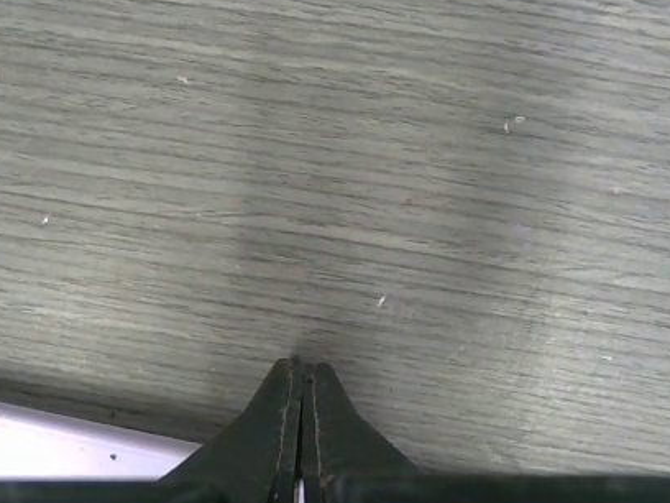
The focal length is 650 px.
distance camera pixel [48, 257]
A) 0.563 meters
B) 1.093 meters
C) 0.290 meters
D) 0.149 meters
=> D) 0.149 meters
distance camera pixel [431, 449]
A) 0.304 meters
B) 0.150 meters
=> B) 0.150 meters
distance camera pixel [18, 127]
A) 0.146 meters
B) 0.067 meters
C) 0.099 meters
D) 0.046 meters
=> A) 0.146 meters
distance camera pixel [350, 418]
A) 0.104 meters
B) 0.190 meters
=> A) 0.104 meters
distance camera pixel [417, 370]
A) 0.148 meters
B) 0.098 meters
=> A) 0.148 meters
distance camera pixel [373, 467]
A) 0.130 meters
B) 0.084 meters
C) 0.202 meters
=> B) 0.084 meters
